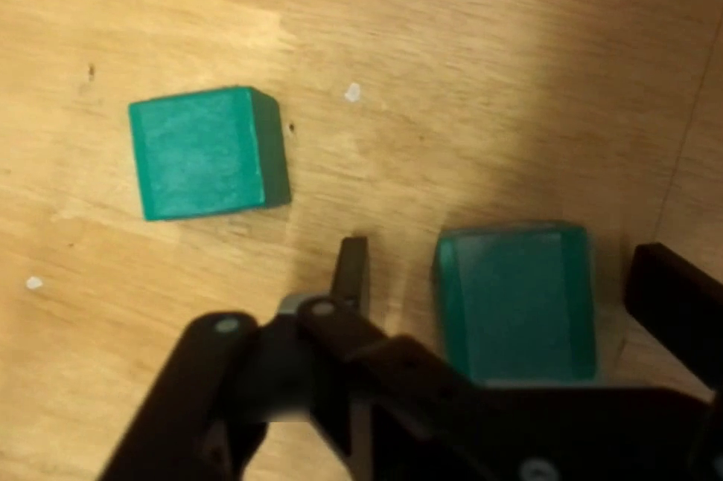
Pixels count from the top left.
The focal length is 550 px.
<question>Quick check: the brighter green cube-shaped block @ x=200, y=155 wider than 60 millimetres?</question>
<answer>no</answer>
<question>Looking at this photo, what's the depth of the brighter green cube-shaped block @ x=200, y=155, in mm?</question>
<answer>roughly 144 millimetres</answer>
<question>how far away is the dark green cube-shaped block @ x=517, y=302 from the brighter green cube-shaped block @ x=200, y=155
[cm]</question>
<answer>roughly 9.0 centimetres</answer>
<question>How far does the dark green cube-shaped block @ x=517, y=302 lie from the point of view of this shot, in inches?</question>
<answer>roughly 5.3 inches</answer>
